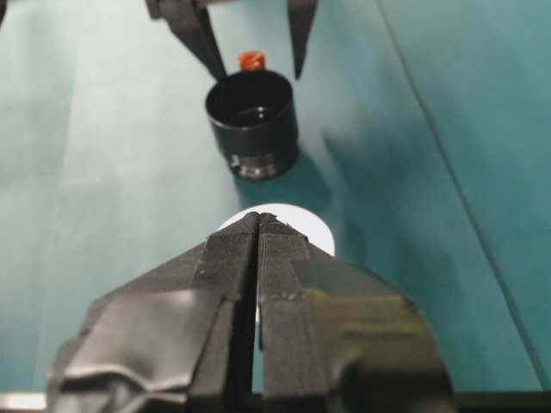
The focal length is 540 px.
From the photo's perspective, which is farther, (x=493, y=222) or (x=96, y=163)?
(x=96, y=163)

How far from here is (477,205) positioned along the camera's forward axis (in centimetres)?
41.5

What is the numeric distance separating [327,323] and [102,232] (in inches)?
16.46

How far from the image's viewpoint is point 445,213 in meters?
0.415

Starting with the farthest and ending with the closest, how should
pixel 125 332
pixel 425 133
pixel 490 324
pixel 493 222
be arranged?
1. pixel 425 133
2. pixel 493 222
3. pixel 490 324
4. pixel 125 332

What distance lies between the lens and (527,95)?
47.8 cm

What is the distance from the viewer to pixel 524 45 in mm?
518

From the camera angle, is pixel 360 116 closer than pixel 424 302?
No

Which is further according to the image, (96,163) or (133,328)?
(96,163)

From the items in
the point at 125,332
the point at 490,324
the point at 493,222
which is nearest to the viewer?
the point at 125,332

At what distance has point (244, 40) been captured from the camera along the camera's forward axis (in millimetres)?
582

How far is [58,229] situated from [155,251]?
0.097m

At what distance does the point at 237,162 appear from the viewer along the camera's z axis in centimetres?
42.7

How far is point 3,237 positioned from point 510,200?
16.57 inches

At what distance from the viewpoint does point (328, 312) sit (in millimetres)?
66

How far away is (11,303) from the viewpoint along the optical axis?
420 millimetres

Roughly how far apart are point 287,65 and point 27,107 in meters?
0.279

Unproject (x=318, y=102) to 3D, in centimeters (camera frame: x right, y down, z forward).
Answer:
(3.0, -12.2, 50.9)

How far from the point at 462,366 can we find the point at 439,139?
0.204 metres

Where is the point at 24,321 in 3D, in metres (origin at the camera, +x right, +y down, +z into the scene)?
(-0.200, 0.069, 0.409)

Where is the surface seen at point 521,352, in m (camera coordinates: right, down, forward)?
(0.151, 0.078, 0.343)

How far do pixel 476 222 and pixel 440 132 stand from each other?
0.324ft

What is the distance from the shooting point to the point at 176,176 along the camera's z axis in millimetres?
477
